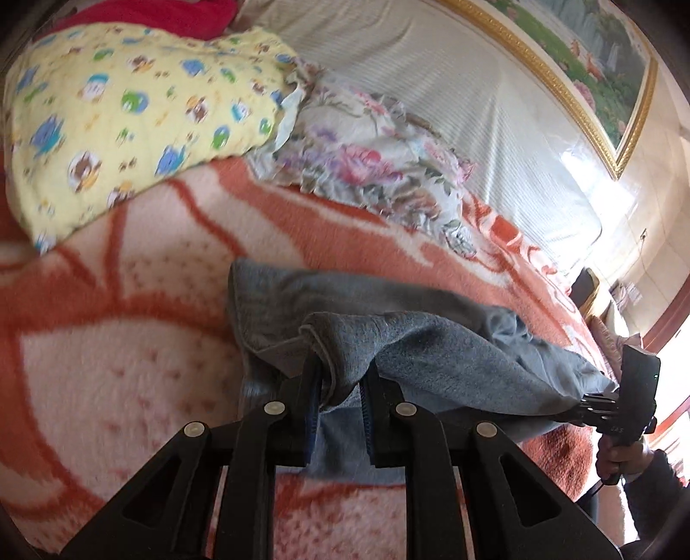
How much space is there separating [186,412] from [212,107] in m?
0.28

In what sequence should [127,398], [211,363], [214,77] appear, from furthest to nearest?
[214,77]
[211,363]
[127,398]

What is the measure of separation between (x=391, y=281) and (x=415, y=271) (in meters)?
0.10

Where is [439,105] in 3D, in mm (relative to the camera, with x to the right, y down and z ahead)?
(220, -405, 454)

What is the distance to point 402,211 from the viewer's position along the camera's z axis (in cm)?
41.3

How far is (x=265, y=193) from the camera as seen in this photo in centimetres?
30.3

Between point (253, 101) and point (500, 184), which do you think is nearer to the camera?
point (253, 101)

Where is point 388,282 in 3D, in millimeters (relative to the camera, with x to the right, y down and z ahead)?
(47, -7, 254)

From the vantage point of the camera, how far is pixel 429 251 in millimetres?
389

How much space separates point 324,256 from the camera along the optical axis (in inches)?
11.07

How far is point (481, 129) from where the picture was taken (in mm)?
481

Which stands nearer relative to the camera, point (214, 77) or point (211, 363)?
point (211, 363)

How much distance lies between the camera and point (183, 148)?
20.2 centimetres

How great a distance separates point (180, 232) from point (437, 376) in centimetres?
24.1

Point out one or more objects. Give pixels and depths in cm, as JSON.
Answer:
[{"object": "bed", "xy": [129, 344], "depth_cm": 13.4}]

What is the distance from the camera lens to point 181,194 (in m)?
0.22

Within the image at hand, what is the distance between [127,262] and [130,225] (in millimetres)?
36

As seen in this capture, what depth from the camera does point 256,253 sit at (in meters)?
0.24
